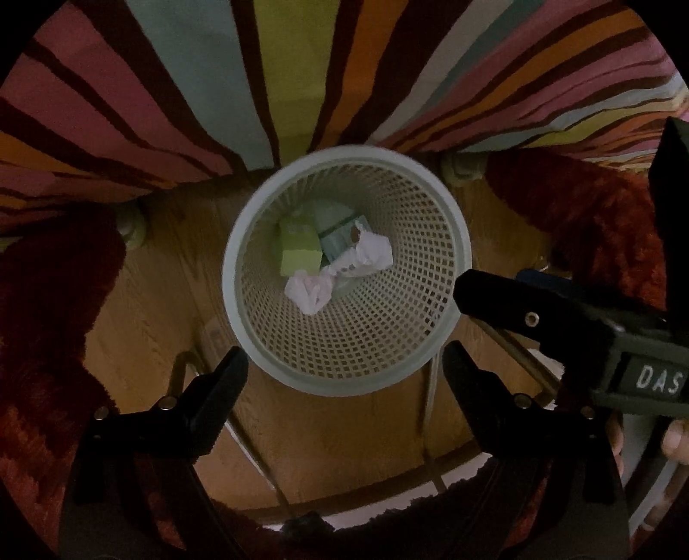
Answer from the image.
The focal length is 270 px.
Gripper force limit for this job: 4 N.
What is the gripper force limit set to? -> 4 N
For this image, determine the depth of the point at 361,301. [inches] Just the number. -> 16.5
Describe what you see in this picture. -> A pale plastic basket with a mesh-like side stands on a wooden floor with a few discarded-looking items inside, beside colourful striped fabric and dark red fluffy material, with black gripper parts in the foreground.
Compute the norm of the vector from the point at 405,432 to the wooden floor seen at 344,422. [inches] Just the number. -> 7.9
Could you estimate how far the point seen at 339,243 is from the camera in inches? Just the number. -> 15.2
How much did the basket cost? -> The photo can't show what the basket cost.
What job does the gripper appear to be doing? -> It seems to be putting rubbish into a bin or taking it out.
